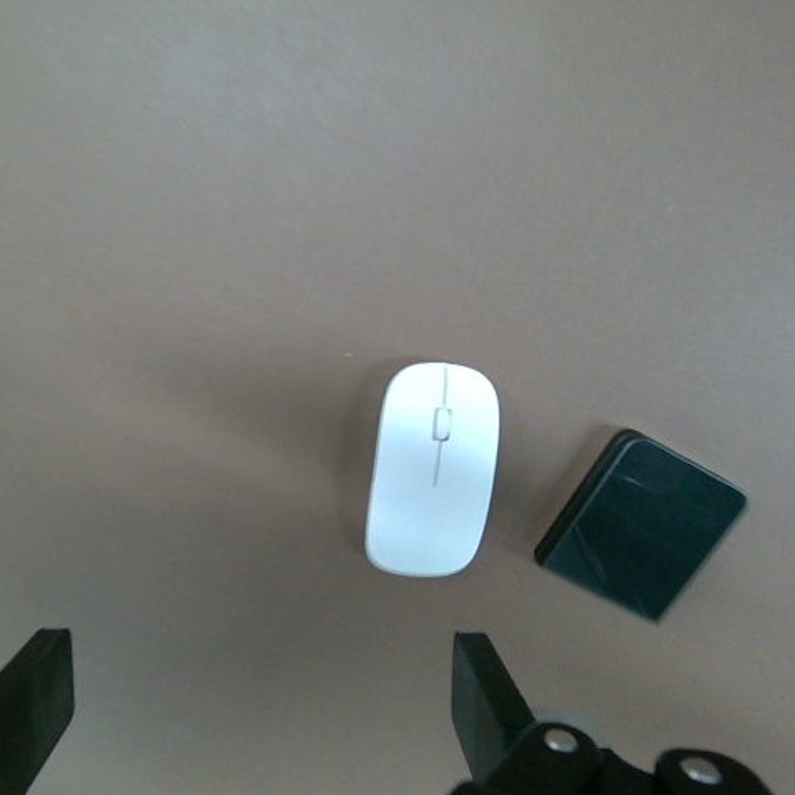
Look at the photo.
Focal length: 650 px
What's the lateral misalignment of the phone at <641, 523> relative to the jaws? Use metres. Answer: right 0.176 metres
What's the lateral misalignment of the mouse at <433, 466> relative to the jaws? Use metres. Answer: right 0.070 metres
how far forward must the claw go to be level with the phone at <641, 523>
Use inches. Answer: 6.0 inches
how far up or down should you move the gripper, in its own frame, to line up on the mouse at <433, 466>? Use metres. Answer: up 0.021 metres
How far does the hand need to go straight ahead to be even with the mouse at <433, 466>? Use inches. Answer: 5.4 inches
